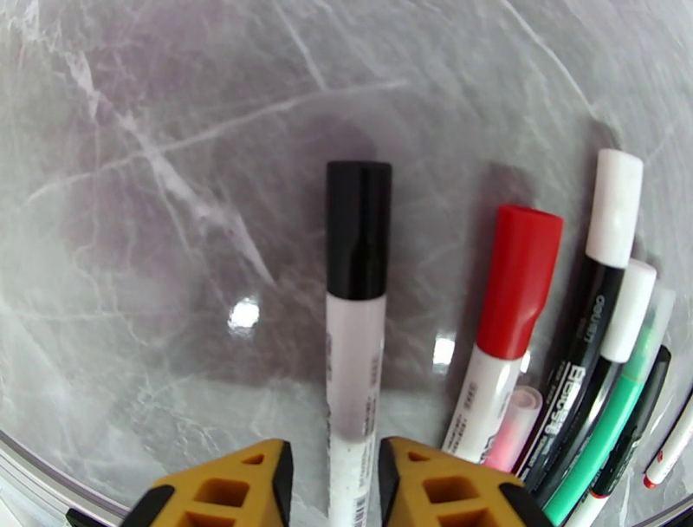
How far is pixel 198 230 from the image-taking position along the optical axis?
9.5 cm

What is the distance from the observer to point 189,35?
0.08 m

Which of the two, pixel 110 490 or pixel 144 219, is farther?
pixel 110 490

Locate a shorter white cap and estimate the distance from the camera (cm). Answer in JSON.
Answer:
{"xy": [630, 308], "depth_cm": 8.2}

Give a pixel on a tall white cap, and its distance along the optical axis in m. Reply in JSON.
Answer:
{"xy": [615, 207], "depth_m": 0.074}

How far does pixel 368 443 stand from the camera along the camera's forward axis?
0.327ft

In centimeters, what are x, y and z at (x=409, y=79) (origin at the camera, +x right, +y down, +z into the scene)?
(1.7, -4.8, 8.0)

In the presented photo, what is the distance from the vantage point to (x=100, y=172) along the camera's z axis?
0.09 meters

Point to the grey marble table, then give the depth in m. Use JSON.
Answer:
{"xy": [157, 157], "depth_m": 0.088}

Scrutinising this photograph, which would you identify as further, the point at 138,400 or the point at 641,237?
the point at 138,400

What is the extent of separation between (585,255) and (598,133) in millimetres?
37

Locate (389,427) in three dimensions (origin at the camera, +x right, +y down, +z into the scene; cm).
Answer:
(1.7, 5.1, 11.4)

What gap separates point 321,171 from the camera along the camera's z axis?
0.291 ft

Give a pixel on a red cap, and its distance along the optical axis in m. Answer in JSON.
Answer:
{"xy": [518, 282], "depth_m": 0.080}

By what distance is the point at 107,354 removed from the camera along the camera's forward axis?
111 millimetres

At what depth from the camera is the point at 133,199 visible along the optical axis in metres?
0.09

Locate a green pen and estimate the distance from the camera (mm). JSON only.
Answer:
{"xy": [606, 433], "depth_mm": 100}

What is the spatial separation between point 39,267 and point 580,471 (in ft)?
0.76

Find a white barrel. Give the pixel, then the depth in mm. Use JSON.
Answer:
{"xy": [353, 363], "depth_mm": 88}

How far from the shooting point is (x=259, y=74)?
0.08 meters

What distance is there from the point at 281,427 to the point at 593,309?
0.11 meters

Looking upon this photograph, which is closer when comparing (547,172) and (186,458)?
(547,172)

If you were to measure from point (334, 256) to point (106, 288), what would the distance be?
0.260ft
